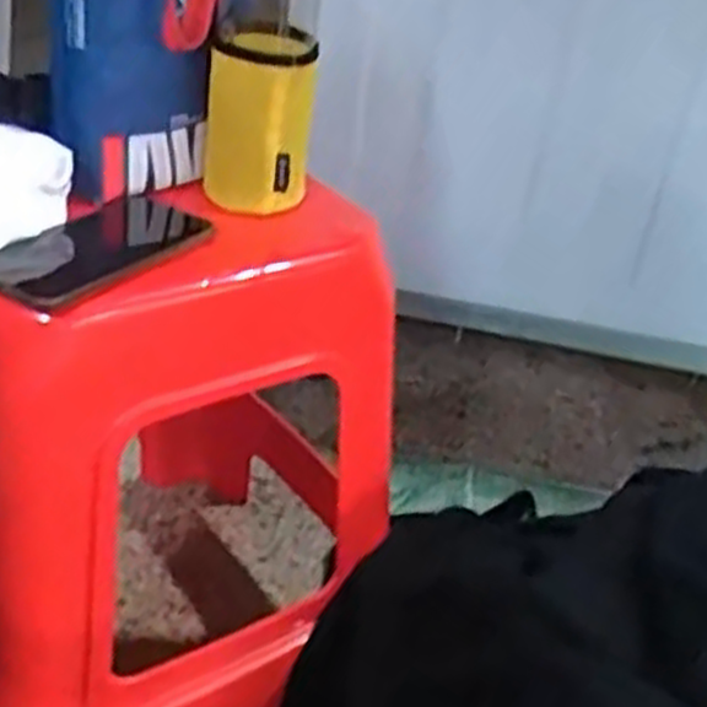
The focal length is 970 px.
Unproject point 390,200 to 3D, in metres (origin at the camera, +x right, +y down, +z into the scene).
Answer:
(0.044, -0.182, 1.149)

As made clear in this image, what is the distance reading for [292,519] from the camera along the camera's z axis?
1117 mm

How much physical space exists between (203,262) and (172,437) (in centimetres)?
47.9

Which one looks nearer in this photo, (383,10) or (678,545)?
(678,545)

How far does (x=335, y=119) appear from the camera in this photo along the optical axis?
112.7 cm

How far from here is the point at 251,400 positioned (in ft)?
3.267

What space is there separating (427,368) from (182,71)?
0.828 meters

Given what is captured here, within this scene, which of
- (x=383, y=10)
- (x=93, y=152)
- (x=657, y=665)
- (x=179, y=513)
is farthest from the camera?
(x=179, y=513)

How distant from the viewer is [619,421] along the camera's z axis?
53.08 inches

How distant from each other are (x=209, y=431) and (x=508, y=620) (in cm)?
52.2

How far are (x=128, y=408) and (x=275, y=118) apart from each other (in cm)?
21.7

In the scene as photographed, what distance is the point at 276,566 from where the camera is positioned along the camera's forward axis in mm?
1066

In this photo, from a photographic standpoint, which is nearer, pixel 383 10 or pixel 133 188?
pixel 133 188

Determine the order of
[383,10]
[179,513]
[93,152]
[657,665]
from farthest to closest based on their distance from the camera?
[179,513] > [383,10] > [93,152] > [657,665]

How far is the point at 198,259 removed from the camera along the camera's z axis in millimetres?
643

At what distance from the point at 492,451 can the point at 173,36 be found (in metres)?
0.807

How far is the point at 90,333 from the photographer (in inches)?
23.41

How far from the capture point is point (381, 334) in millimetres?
690

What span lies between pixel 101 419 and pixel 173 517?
0.524 m

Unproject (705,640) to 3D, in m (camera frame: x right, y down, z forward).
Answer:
(0.204, 0.166, 0.575)

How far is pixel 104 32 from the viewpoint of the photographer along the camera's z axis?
0.615 metres

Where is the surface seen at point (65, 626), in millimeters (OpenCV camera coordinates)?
(-189, 178, 640)
